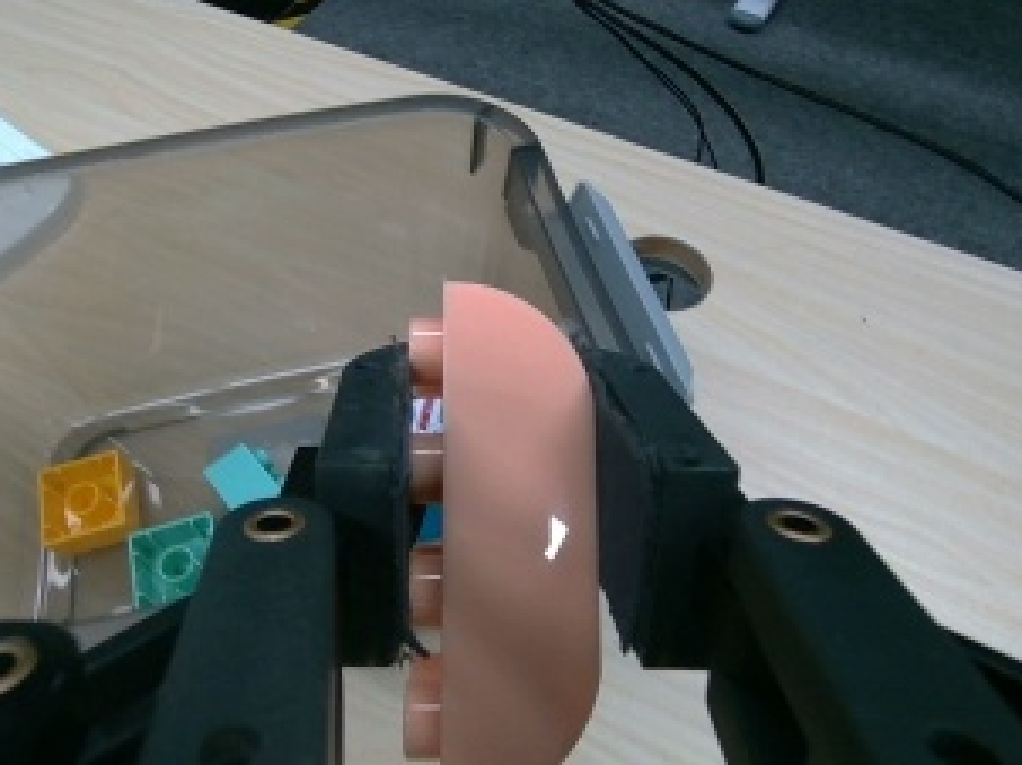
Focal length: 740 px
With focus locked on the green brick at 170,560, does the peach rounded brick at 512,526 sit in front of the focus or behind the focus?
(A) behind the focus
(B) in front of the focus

(B)

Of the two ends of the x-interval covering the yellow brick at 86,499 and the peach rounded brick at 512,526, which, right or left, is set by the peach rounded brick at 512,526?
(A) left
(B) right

(B)

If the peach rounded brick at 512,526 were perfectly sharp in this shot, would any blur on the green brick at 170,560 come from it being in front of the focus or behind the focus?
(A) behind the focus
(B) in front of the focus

(A)

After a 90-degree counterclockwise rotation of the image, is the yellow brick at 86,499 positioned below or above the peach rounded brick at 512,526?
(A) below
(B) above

(A)

